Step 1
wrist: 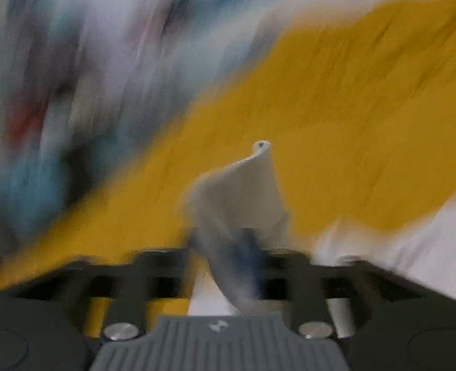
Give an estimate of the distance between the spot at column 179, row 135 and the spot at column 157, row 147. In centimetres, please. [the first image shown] 9.2 cm.
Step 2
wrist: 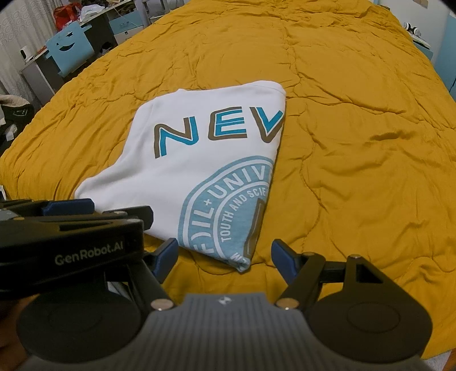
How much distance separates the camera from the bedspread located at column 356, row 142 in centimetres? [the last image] 29.1 cm.
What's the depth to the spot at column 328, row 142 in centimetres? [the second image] 30.0 cm.
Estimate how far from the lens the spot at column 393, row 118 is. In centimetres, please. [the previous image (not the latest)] 61.3 cm.
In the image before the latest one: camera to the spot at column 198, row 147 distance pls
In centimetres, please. 105.1 cm.
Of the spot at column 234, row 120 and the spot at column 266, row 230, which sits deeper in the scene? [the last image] The spot at column 234, row 120.
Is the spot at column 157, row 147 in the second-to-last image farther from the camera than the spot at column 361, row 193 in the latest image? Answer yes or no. Yes.
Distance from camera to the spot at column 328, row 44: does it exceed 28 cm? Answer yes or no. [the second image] Yes.
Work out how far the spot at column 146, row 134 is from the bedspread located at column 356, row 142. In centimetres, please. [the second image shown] 34.5 cm.
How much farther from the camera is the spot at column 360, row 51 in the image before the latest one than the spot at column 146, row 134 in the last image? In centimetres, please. 78.0 cm.
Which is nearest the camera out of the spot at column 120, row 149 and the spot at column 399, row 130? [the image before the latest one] The spot at column 399, row 130.
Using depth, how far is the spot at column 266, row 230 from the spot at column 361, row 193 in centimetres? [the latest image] 14.3 cm.
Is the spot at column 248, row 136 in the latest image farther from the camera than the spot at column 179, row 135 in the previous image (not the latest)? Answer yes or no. No.
